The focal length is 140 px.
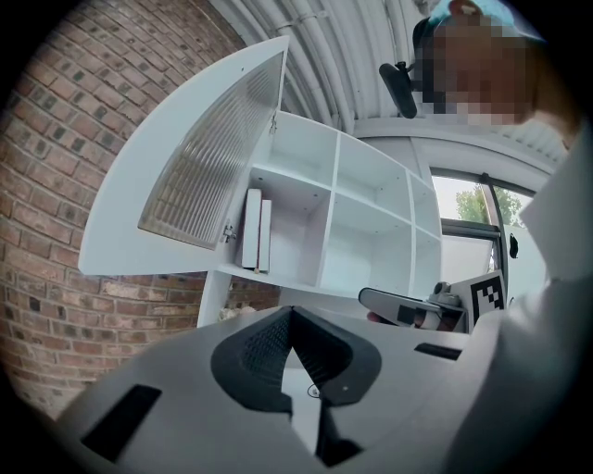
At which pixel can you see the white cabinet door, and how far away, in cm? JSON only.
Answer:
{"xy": [200, 162], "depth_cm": 16.3}

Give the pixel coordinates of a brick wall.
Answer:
(56, 212)

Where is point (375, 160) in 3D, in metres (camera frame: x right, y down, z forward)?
(0.399, -0.375, 0.586)

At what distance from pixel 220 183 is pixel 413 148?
5.371 feet

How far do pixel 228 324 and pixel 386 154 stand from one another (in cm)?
158.2

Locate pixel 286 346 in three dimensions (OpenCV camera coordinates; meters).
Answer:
(-0.006, 0.086, 0.092)

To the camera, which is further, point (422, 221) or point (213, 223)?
point (422, 221)

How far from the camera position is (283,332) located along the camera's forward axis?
8.9 cm

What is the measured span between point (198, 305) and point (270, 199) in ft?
1.822

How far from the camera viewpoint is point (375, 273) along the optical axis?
63.3 cm

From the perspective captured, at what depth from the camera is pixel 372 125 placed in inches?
42.50

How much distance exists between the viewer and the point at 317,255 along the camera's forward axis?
1.374 feet

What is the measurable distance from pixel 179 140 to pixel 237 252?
43.8 cm

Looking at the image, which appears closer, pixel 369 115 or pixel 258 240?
pixel 258 240

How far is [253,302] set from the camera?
81.1 centimetres

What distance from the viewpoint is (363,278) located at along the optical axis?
66.0 centimetres

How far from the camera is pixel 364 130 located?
1106 mm

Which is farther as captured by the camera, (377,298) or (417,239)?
(417,239)

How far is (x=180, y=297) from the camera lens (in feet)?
1.410
